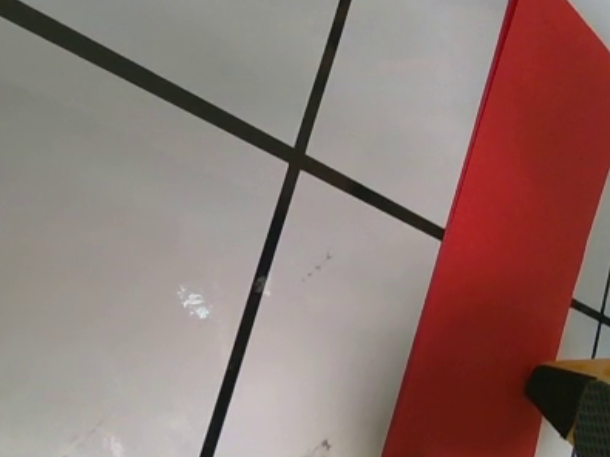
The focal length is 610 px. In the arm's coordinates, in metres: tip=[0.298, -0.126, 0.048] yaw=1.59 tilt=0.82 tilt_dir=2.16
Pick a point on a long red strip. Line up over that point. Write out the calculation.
Long red strip: pixel (556, 99)
Going straight down, the gripper lands at: (148, 344)
Gap right in the image ≈ 0.172 m
Gap up in the image ≈ 0.058 m
Image right, in the arm's axes = (cos(yaw), sin(yaw)) = (cos(1.59), sin(1.59)) = (-0.019, 1.000)
Image up, in the arm's axes = (-sin(yaw), cos(yaw)) = (-1.000, -0.019)
Move = gap right × image right + gap up × image up = 0.172 × (-0.019, 1.000) + 0.058 × (-1.000, -0.019) = (-0.061, 0.171) m
New position = tip + move = (0.298, -0.126) + (-0.061, 0.171) = (0.237, 0.045) m
Distance to move = √((-0.061)² + 0.171²) = 0.182 m
Lined up before moving (within 0.02 m)? 0.182 ≥ 0.02, so no
